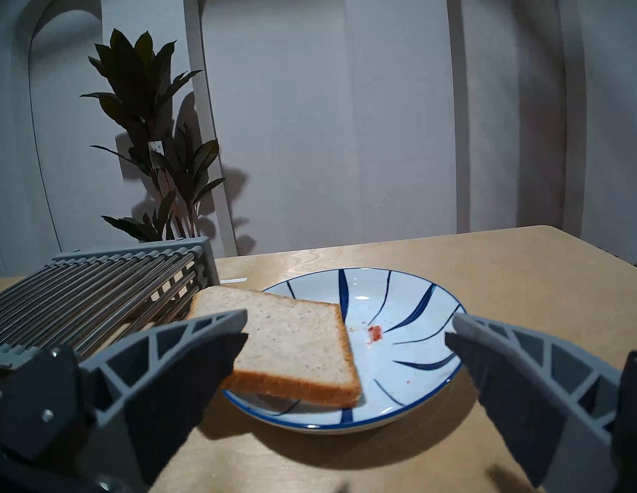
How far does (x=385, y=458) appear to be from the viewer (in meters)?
0.17

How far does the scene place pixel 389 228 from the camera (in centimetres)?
164.7

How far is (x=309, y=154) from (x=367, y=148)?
365mm

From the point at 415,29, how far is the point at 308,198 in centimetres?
105.1

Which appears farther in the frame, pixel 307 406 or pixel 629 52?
pixel 629 52

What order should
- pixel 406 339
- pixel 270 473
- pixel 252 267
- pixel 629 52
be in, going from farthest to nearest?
pixel 629 52 → pixel 252 267 → pixel 406 339 → pixel 270 473

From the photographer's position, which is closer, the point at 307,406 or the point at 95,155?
the point at 307,406

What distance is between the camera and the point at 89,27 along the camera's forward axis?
5.050 feet

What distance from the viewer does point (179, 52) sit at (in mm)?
1415

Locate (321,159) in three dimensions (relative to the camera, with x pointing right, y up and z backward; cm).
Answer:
(0.9, 49.0, -173.1)

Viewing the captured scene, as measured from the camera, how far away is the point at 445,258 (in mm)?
420

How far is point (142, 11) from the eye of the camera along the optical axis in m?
1.36

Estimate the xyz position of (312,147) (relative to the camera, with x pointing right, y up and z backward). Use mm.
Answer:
(-42, 556, -1713)

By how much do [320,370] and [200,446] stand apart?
94 millimetres

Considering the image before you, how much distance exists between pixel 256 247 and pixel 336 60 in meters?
1.18

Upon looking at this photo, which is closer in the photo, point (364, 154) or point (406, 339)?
point (406, 339)

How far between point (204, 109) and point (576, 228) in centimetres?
223.5

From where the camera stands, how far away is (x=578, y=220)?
1.57 metres

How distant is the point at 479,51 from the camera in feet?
4.88

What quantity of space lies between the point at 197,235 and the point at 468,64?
1.78 metres

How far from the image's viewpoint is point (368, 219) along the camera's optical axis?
1.64 metres

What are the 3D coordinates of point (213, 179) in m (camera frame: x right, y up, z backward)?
(-0.589, 0.364, -1.714)

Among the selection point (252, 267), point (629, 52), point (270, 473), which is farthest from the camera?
point (629, 52)
